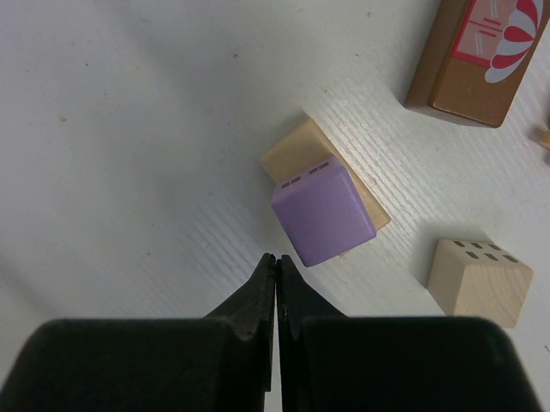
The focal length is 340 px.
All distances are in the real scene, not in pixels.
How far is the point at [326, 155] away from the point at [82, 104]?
Approx. 11.6 cm.

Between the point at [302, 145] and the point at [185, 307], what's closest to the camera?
The point at [302, 145].

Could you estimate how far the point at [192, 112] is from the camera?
Approx. 15.6 cm.

